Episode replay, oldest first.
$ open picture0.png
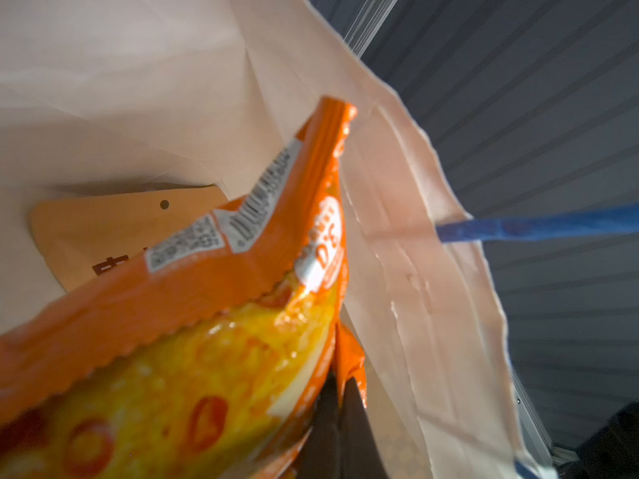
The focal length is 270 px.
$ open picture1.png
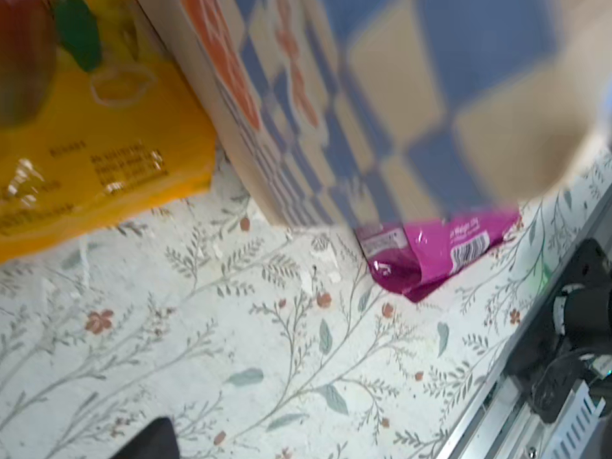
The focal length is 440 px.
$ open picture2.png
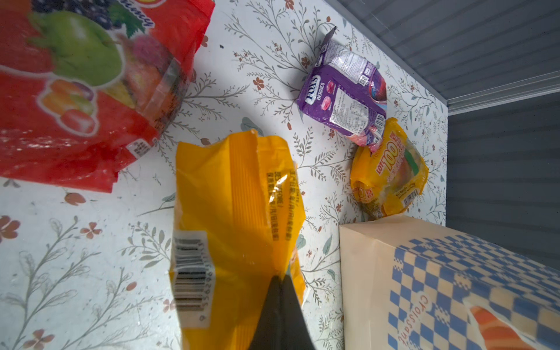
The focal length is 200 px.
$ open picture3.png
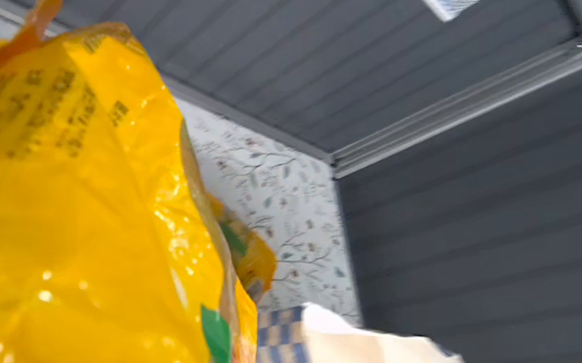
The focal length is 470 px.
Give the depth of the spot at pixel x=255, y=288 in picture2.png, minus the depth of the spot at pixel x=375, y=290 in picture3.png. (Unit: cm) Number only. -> -86.1
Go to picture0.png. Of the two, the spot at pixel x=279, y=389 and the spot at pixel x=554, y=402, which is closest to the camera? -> spot at pixel x=279, y=389
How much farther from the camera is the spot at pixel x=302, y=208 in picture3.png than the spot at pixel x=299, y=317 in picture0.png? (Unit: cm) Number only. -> 77.4
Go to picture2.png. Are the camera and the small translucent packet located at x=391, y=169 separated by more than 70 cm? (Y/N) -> N
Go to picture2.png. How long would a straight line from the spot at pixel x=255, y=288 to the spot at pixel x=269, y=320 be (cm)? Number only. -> 2.6
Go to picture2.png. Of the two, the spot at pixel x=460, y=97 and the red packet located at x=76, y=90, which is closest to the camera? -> red packet located at x=76, y=90
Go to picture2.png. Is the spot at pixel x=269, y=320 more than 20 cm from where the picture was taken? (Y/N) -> N
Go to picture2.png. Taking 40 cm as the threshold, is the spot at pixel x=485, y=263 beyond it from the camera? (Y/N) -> N
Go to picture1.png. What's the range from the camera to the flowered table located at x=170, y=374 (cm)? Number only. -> 30.2
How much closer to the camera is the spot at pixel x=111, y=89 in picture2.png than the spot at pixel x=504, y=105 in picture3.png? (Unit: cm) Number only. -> 76.8
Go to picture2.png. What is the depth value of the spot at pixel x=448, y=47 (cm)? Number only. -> 44.1
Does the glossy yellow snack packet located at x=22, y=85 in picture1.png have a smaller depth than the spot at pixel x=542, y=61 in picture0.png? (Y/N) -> Y
